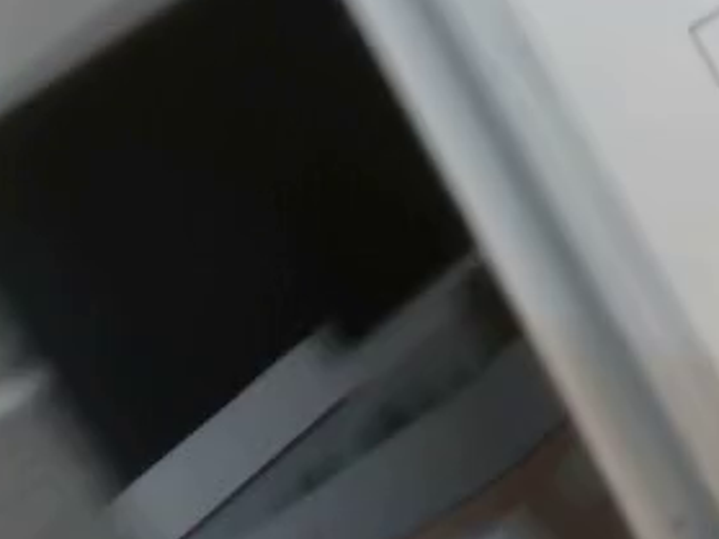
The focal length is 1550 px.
**Question:** How far does the camera sit from the spot at (240, 179)?
**Answer:** 257 millimeters

**Question:** need distance the spot at (83, 457) to the spot at (19, 527)
**Answer:** 14 millimeters

**Question:** Estimate depth: the spot at (65, 295).
**Answer:** 238 millimeters

**Question:** Need depth of the spot at (349, 444) from the camera.
**Answer:** 251 millimeters

